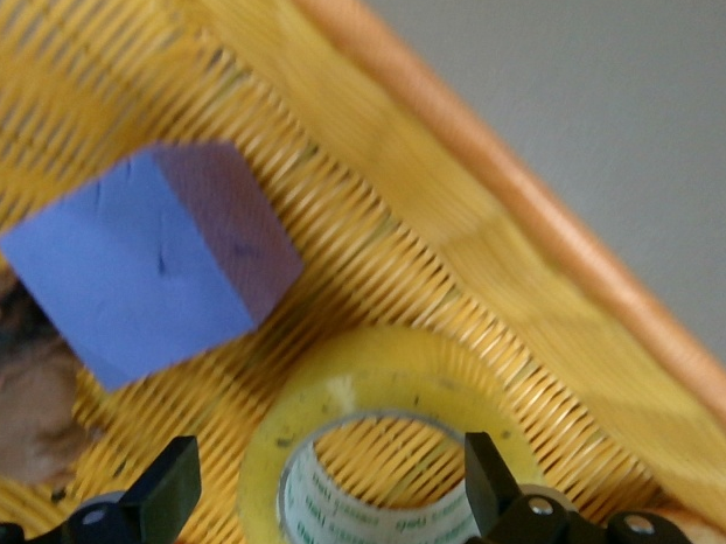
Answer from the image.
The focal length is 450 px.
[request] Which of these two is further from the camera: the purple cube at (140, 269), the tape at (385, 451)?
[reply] The farther one is the tape.
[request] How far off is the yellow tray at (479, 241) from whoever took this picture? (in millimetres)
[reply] 146 mm or so.
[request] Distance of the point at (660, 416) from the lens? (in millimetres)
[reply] 153 mm from the camera.
